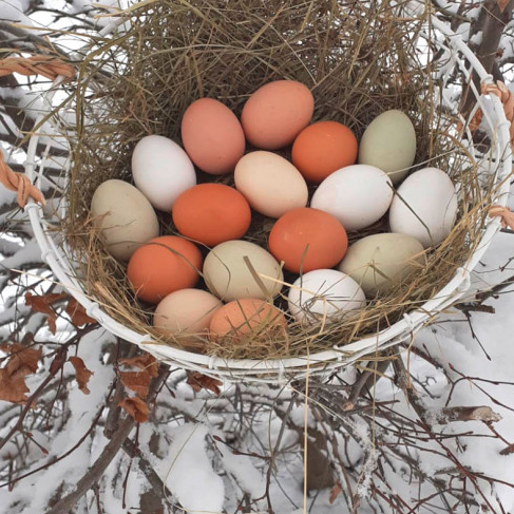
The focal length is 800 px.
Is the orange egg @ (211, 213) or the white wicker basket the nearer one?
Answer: The white wicker basket
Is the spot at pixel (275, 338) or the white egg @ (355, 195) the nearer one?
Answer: The spot at pixel (275, 338)
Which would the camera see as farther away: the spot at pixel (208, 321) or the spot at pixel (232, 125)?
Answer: The spot at pixel (232, 125)
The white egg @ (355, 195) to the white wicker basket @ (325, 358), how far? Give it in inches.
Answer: 6.5 inches
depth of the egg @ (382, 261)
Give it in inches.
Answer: 21.0 inches
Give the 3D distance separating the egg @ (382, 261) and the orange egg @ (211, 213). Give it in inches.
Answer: 4.9 inches
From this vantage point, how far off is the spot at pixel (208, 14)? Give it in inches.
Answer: 23.1 inches
